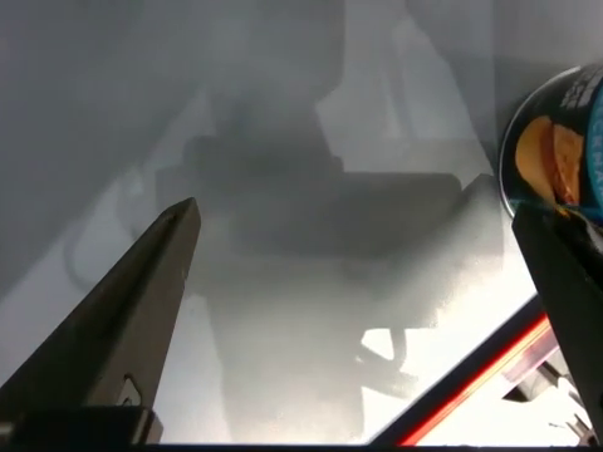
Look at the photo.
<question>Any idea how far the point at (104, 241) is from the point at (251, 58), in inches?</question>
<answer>~3.3 in</answer>
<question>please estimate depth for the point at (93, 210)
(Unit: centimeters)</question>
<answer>~15.1 cm</answer>
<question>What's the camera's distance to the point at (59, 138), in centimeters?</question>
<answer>~15.0 cm</answer>
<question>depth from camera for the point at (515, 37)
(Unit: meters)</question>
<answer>~0.131 m</answer>
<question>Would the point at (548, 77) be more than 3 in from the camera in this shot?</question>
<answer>yep</answer>
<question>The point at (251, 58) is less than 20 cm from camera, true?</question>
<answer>yep</answer>
